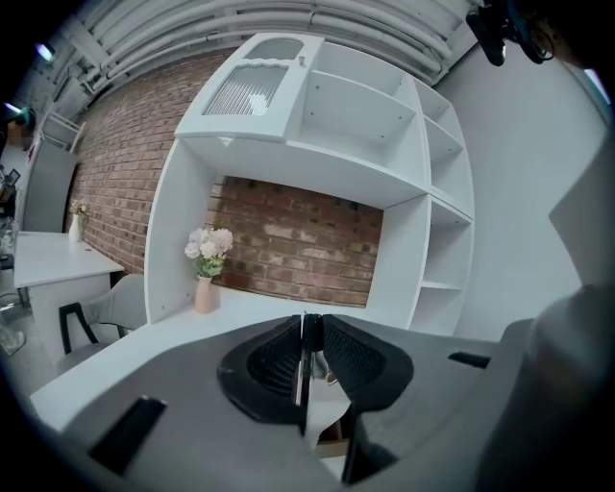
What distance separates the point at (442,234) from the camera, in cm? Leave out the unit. 49
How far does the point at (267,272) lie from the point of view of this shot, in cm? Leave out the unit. 59
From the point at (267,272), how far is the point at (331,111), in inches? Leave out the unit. 28
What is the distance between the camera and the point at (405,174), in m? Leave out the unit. 0.41
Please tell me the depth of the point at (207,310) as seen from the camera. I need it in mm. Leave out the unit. 407
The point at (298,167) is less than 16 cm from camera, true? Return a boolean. False
